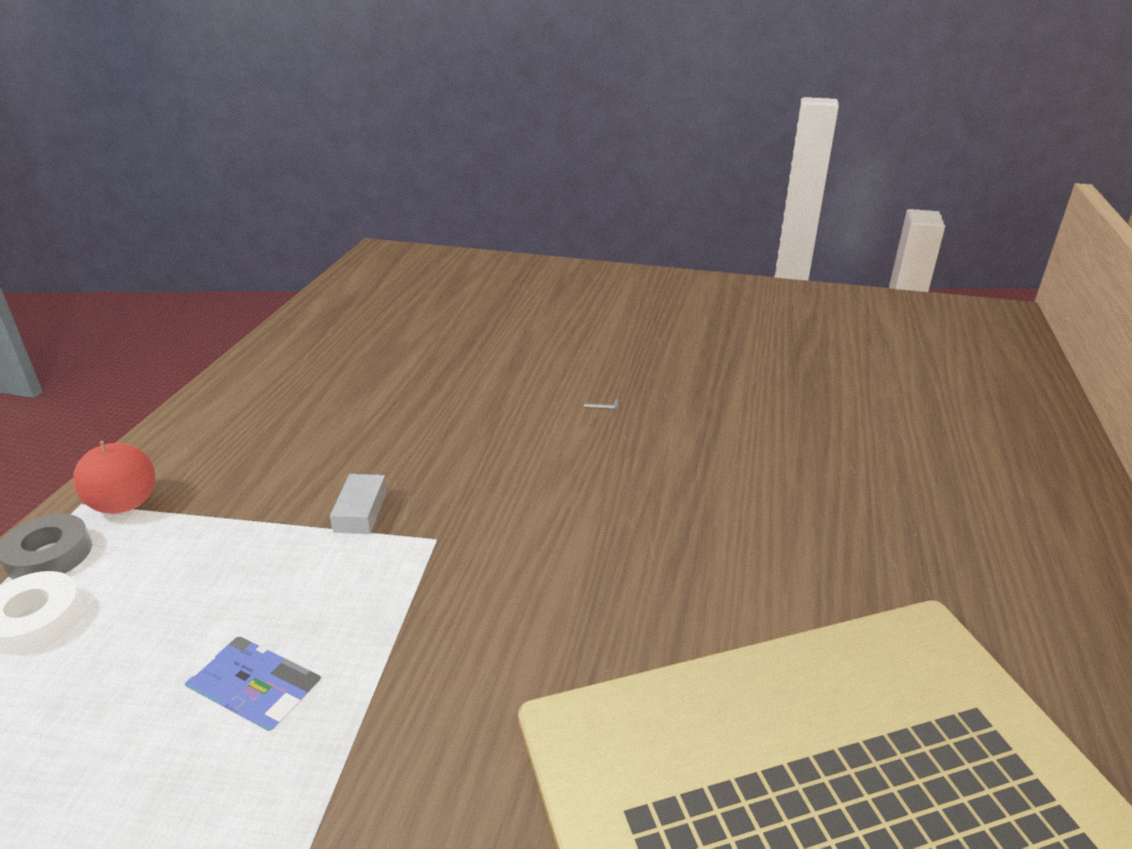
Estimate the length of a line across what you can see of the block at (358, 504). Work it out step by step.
Real size ≈ 4.2 cm
Edges: (338, 496), (379, 512)
Size in the image = sqrt((379 - 338)^2 + (512 - 496)^2) = 44 px
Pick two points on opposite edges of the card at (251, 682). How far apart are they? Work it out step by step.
Real size ≈ 5.3 cm
Edges: (235, 713), (269, 650)
Size in the image = sqrt((269 - 235)^2 + (713 - 650)^2) = 72 px
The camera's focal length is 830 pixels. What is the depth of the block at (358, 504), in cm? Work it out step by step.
Distance = focal length * real size / size in the image = 830 * 4.2 / 44 = 79.2 cm
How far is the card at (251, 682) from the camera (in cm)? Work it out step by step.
Distance = focal length * real size / size in the image = 830 * 5.3 / 72 = 61.1 cm
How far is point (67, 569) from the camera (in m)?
0.710
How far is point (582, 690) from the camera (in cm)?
59.5
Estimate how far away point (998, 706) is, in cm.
58.4
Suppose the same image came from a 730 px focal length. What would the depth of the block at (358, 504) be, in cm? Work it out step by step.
Distance = focal length * real size / size in the image = 730 * 4.2 / 44 = 69.7 cm
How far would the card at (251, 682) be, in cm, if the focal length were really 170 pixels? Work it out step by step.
Distance = focal length * real size / size in the image = 170 * 5.3 / 72 = 12.5 cm
